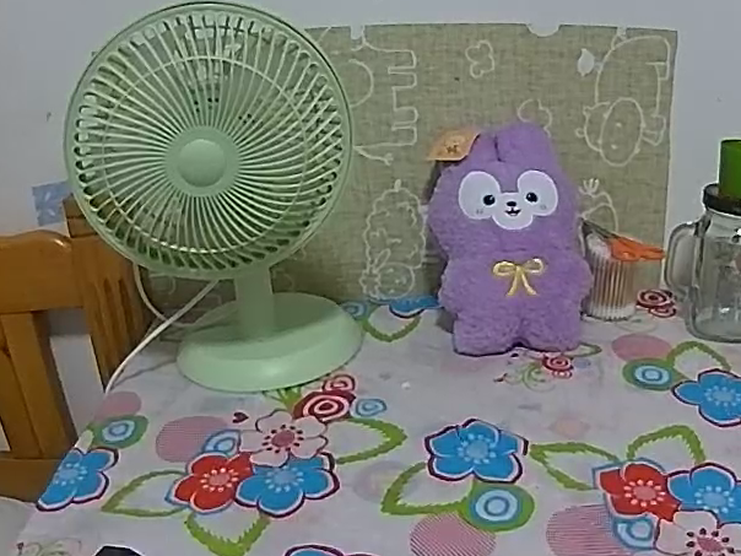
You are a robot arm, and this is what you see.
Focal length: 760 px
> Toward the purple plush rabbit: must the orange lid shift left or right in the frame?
Left.
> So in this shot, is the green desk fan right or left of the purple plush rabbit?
Left.
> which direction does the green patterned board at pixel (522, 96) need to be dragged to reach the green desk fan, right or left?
Left.
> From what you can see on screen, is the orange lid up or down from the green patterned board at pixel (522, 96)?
Down.
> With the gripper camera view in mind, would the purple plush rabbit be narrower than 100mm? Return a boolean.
False
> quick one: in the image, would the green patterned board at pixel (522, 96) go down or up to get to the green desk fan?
Down.
